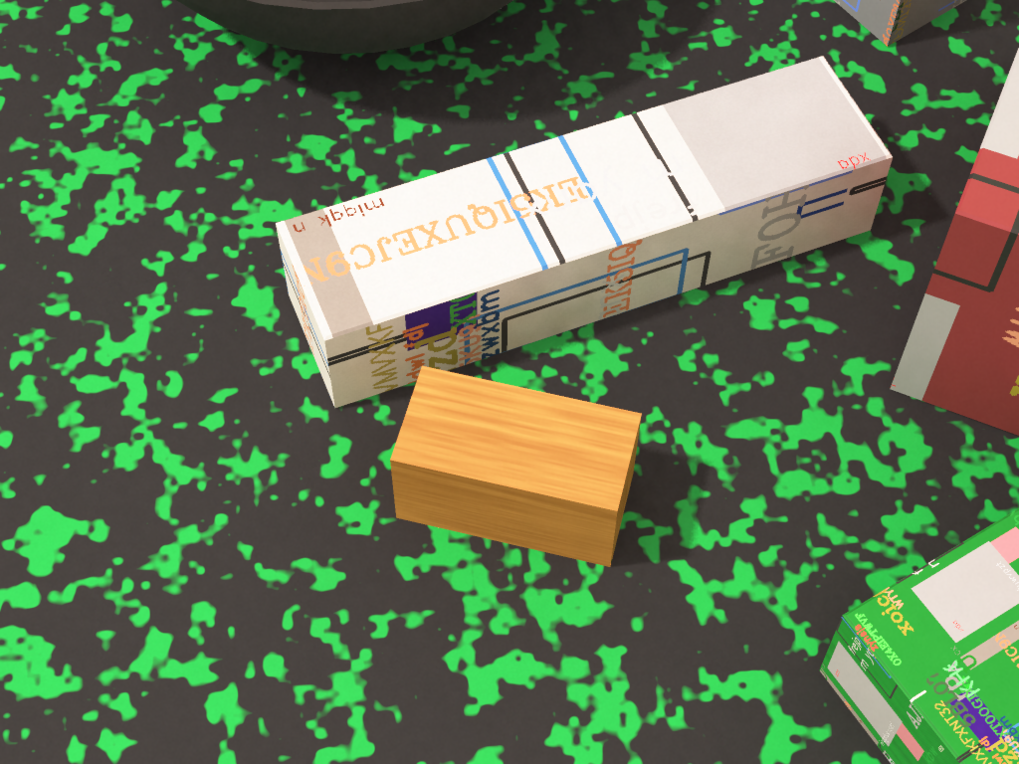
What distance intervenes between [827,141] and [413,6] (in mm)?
130

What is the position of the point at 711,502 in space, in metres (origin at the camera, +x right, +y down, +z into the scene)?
(0.057, 0.034, 0.474)

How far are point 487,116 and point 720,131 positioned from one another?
89 millimetres

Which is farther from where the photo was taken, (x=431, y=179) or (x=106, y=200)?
(x=106, y=200)

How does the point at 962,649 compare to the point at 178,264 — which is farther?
the point at 178,264

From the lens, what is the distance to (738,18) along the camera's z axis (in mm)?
578

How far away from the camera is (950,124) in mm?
552

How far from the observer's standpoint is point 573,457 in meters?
0.444

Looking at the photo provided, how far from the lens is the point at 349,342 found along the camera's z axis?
1.526 ft

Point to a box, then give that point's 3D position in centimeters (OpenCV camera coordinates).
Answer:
(580, 228), at (2.1, -4.4, 48.0)

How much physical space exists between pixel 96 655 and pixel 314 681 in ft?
0.196

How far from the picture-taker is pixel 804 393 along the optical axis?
49.4 cm

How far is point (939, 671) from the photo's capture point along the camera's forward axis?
1.336ft

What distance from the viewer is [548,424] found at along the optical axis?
45.0cm

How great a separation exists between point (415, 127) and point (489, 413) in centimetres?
13.7

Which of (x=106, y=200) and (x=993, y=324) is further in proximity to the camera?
(x=106, y=200)

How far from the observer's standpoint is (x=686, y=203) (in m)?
0.486

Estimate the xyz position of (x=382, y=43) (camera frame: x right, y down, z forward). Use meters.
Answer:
(-0.040, -0.106, 0.519)
